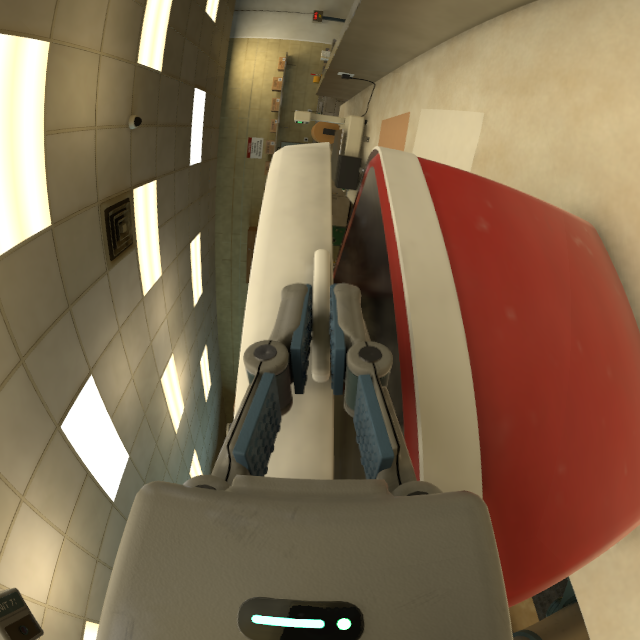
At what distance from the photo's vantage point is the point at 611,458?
0.478ft

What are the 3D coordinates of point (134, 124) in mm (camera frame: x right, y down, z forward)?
(-1663, -1752, 2154)

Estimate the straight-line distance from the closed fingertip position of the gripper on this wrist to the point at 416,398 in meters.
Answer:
0.060

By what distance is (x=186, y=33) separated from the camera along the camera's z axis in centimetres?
255.7

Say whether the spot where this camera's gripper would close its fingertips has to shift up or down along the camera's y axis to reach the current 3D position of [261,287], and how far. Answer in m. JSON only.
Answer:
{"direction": "up", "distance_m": 0.020}

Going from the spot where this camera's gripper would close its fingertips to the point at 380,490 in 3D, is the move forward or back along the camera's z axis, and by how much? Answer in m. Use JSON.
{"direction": "back", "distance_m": 0.080}

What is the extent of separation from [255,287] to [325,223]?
5.9cm

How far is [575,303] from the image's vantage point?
0.659 ft

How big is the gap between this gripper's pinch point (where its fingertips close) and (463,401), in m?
0.084

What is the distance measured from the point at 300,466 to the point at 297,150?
0.224 metres

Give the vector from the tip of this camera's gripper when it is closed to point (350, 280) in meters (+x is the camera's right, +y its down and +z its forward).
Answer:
(0.040, -0.054, 0.283)

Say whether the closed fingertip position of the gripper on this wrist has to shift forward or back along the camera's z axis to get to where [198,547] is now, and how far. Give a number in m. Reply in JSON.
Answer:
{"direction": "back", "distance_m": 0.095}

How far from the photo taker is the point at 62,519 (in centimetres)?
145.6

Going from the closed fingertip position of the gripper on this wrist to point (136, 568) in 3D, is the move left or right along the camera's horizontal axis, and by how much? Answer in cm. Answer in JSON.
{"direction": "left", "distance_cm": 3.2}

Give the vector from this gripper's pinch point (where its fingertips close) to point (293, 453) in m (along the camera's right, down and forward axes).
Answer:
(-0.012, 0.057, -0.003)

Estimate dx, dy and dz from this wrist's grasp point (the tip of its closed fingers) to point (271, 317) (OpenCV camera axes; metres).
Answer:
(-0.025, -0.003, 0.028)

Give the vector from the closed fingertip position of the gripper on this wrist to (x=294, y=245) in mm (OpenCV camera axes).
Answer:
(-15, -46, 49)

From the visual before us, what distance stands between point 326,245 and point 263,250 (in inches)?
1.49

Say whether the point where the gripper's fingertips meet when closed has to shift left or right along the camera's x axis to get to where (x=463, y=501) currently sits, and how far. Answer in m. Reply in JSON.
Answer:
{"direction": "right", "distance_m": 0.026}

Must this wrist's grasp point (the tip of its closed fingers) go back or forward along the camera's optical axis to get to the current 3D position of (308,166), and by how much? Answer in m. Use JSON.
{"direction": "forward", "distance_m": 0.083}
